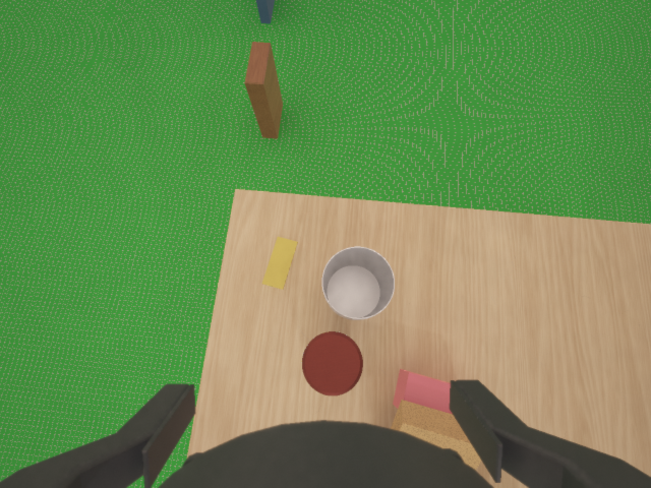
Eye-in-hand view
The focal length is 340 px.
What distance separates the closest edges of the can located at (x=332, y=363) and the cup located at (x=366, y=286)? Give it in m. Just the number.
0.02
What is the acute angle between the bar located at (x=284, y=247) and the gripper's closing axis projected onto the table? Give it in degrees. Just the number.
74
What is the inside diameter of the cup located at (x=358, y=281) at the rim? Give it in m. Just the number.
0.09
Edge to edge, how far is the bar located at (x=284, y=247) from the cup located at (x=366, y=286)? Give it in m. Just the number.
0.06
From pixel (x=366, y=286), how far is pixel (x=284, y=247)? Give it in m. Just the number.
0.15
